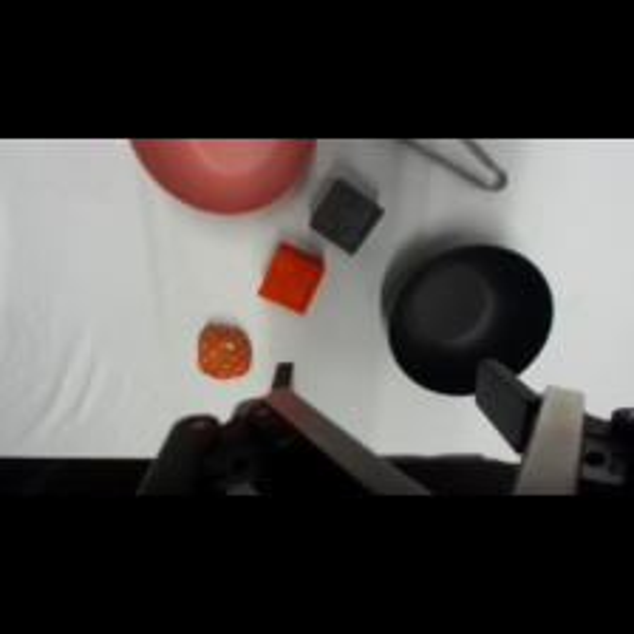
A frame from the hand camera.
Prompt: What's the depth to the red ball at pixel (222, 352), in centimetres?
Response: The camera is 40.3 cm from the red ball at pixel (222, 352).

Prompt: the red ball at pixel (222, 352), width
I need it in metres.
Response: Around 0.060 m, I'd say.

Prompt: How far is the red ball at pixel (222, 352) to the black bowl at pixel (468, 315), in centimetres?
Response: Looks like 30.4 cm.

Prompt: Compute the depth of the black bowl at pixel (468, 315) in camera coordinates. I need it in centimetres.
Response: Close to 42.6 cm.

